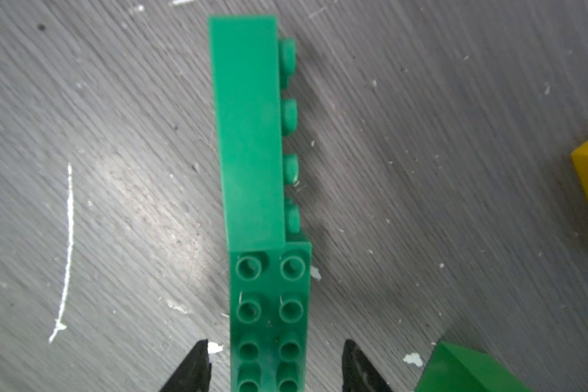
Operator: Where do I need to move, side to side and up and down, to be pointing at the studs-up green brick at (270, 320)?
Robot: Translate 0.005 m left and 0.014 m up.
Operator: I want to know how far the studs-up green brick at (270, 320) is from the camera.
Robot: Roughly 0.091 m.
